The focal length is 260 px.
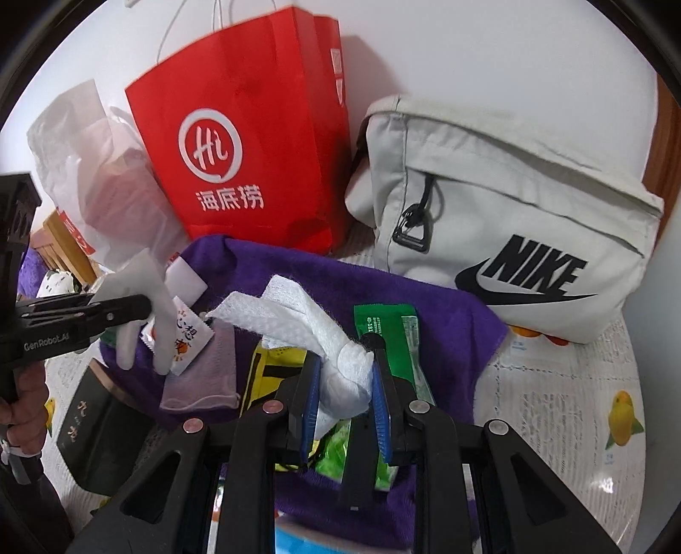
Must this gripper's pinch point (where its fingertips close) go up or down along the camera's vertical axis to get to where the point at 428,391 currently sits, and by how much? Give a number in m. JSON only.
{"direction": "down", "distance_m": 0.035}

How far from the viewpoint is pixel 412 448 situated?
0.206 feet

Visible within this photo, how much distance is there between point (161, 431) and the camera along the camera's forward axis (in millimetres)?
180

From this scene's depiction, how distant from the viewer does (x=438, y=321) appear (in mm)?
213

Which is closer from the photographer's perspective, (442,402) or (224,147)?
(442,402)

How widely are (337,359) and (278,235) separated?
0.683 ft

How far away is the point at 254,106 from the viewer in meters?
0.175

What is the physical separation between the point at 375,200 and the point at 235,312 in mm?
164

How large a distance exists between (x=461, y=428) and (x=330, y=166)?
0.242 meters

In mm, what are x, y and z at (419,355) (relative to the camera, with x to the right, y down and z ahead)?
(59, 53, 201)

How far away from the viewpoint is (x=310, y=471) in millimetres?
152

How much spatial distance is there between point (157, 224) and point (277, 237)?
19.9 cm

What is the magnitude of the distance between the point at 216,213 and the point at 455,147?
0.266 metres

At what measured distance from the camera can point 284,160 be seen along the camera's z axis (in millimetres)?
214

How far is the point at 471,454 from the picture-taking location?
6.1 cm

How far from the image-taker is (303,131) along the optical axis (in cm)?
19.2

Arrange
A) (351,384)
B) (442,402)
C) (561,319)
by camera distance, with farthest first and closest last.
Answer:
(561,319), (442,402), (351,384)

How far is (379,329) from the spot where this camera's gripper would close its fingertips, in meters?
0.086

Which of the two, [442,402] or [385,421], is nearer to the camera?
[385,421]

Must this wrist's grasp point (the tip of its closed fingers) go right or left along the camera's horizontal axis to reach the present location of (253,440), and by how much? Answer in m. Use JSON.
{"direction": "left", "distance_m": 0.026}

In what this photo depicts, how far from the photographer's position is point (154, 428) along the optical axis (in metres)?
0.180

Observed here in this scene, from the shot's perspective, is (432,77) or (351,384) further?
(432,77)

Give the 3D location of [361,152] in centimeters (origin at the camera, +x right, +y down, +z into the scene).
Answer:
(1.7, -15.5, 26.8)

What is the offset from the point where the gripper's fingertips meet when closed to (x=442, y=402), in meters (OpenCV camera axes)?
(0.067, 0.043, 0.034)

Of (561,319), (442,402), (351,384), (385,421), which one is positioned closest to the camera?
(385,421)

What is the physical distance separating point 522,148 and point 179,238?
17.10 inches

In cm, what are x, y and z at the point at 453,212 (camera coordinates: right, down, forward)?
(8.3, -6.0, 18.5)
